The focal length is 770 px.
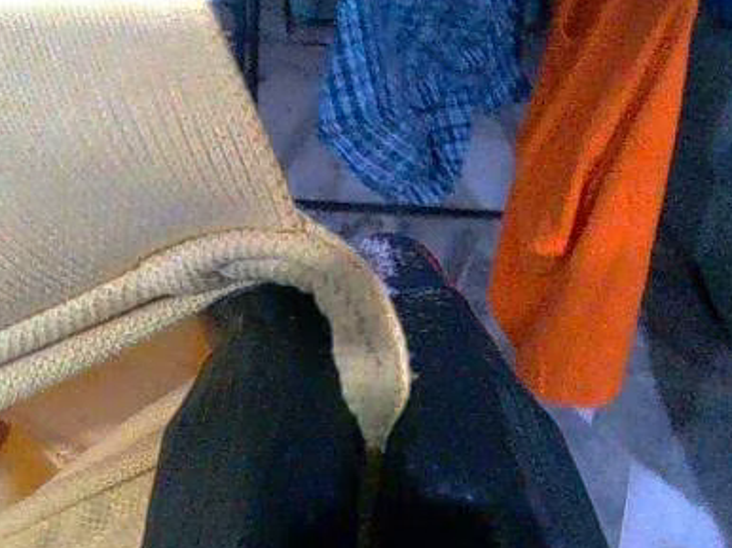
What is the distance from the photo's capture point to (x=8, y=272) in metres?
0.075

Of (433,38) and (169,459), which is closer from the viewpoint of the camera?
(169,459)

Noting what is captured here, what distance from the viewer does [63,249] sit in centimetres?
7.4

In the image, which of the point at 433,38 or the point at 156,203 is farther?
the point at 433,38

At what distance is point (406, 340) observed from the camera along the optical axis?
0.066m

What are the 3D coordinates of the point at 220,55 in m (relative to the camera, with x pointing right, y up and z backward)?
(-0.014, 0.021, -0.072)

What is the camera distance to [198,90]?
0.233 ft

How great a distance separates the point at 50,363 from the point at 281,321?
0.028 metres

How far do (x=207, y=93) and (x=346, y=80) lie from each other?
686 millimetres

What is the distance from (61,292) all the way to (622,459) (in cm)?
98.4

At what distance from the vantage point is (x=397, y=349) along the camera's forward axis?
64 mm

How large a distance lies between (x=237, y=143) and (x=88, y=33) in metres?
0.021

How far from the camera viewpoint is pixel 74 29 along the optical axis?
0.075 m

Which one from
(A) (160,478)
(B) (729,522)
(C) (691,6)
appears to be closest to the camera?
(A) (160,478)

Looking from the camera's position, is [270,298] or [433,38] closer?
[270,298]

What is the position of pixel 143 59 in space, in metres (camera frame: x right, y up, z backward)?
(-0.022, 0.021, -0.072)

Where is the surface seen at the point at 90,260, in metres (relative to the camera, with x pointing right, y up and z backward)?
(-0.029, 0.001, -0.077)

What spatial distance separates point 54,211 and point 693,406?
1063 millimetres

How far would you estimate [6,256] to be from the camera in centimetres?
7.5

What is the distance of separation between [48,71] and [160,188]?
0.063 ft

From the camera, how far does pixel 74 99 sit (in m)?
0.073

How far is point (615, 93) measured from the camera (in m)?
0.763

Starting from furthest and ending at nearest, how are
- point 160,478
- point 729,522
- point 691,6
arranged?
1. point 729,522
2. point 691,6
3. point 160,478
